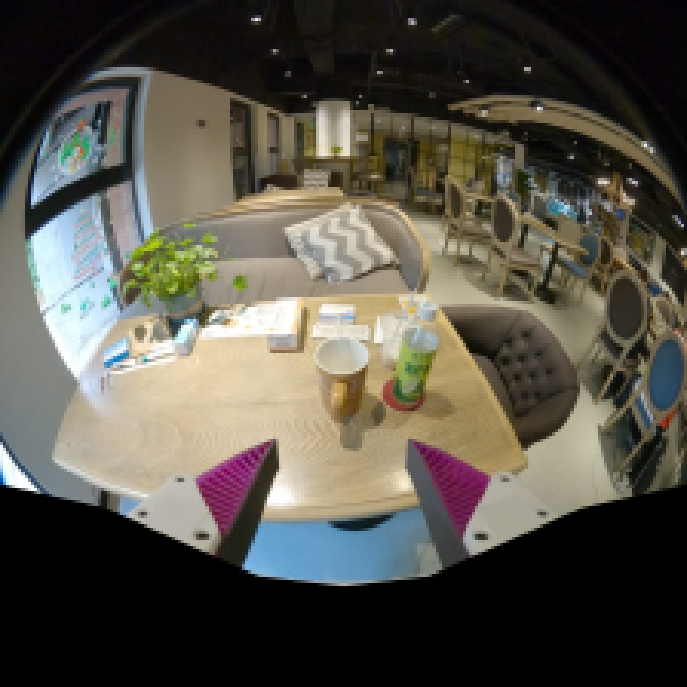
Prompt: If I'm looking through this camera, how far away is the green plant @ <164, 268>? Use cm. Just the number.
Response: 57.9

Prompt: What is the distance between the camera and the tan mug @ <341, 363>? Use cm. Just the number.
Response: 48.6

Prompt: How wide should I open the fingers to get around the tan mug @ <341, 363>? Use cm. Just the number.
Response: 6.8

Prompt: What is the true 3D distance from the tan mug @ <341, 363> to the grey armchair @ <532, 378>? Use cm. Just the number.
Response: 72.2

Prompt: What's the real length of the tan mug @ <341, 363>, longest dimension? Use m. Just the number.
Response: 0.140

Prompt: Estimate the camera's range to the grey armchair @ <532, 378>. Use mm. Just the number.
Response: 764

